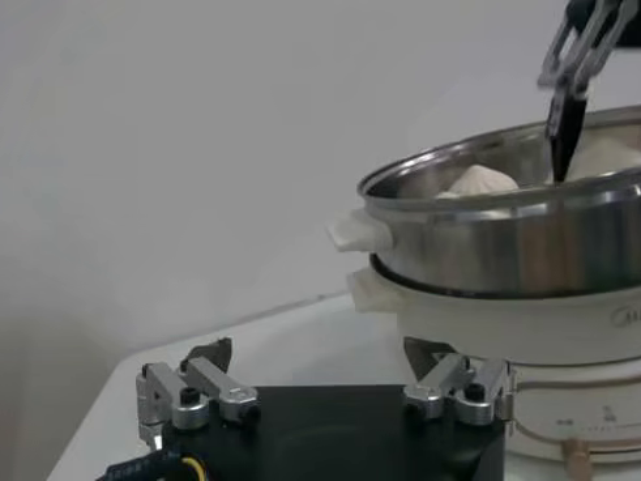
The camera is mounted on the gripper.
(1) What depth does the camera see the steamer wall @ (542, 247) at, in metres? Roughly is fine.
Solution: 0.27
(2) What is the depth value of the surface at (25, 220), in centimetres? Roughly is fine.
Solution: 63
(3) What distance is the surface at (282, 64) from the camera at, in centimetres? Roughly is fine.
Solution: 63
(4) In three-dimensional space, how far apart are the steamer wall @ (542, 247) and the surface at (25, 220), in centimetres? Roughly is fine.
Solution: 69
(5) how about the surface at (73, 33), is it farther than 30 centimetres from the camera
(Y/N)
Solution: Y.
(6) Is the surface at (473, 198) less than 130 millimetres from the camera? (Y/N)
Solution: N.
